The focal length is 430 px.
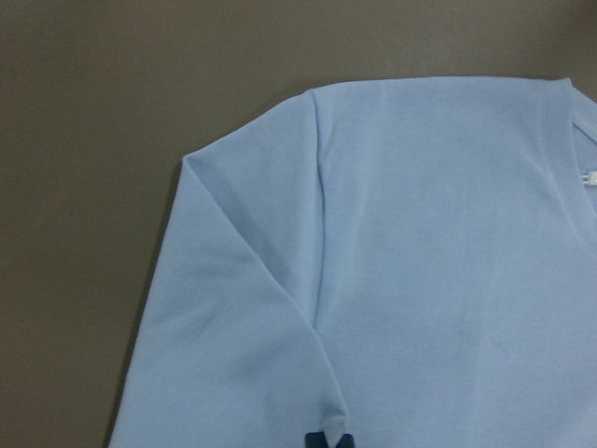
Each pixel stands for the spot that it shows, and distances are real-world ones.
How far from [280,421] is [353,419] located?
0.037 meters

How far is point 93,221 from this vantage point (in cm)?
19.4

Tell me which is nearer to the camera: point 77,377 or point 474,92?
point 77,377

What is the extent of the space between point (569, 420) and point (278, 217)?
0.193 m

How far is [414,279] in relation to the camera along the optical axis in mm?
224

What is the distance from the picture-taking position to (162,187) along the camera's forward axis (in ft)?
0.664

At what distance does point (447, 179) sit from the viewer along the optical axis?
0.237 meters

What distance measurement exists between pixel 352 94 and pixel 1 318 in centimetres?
19.4

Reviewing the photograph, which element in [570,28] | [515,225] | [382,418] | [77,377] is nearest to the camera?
[77,377]

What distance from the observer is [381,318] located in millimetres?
218

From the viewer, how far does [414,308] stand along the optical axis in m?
0.222

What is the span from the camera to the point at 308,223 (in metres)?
0.216

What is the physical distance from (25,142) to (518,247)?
0.252 meters

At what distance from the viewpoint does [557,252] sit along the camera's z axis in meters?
0.246

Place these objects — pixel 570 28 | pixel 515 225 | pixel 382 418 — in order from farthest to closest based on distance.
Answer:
pixel 570 28 → pixel 515 225 → pixel 382 418

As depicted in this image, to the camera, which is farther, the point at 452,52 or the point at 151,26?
the point at 452,52

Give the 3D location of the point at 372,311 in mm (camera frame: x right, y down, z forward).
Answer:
(37, 42, 217)

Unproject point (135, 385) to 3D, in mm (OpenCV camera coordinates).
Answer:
(-71, 69, 188)

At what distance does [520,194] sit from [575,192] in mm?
38

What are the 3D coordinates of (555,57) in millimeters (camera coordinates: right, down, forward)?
(158, -104, 266)

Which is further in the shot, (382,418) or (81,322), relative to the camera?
(382,418)

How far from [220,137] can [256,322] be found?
90mm

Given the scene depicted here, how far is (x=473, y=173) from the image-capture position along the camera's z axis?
241mm
